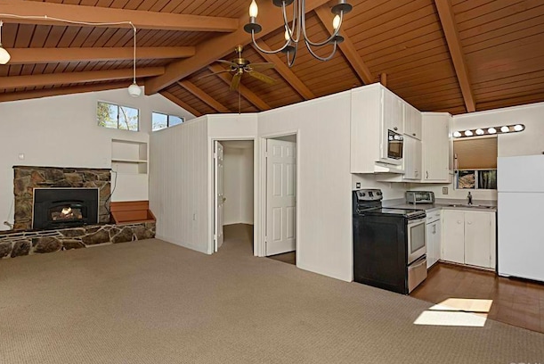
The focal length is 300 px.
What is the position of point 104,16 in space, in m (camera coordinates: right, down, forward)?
(-1.93, -1.91, 3.49)

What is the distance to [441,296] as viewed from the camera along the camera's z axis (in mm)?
3501

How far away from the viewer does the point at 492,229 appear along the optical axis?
4.41 m

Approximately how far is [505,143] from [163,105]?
7333 millimetres

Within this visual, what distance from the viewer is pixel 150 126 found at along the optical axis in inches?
294

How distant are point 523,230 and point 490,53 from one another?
2.38 metres

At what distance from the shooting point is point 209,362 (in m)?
2.17

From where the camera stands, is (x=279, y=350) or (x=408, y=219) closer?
(x=279, y=350)

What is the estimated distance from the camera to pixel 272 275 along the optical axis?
419 cm

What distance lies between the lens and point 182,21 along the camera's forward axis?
3.99 metres

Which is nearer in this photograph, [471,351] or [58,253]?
[471,351]

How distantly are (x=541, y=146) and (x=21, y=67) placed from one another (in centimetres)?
807

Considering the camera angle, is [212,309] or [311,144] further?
[311,144]

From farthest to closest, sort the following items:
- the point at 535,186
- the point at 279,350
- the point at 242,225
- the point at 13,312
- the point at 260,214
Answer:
1. the point at 242,225
2. the point at 260,214
3. the point at 535,186
4. the point at 13,312
5. the point at 279,350

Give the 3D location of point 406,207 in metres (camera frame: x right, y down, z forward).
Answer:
(2.03, 0.38, 4.59)

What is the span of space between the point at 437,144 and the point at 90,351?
17.9ft

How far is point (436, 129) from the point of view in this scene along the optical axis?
17.0ft

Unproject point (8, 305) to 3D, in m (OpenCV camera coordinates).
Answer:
(-2.77, 1.30, 3.15)

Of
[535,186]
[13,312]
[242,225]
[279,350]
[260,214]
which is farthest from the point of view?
[242,225]

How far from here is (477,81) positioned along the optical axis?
15.0 feet

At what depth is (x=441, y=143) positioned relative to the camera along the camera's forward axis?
5173 mm

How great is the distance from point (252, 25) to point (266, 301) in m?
2.69

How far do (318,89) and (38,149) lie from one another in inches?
222
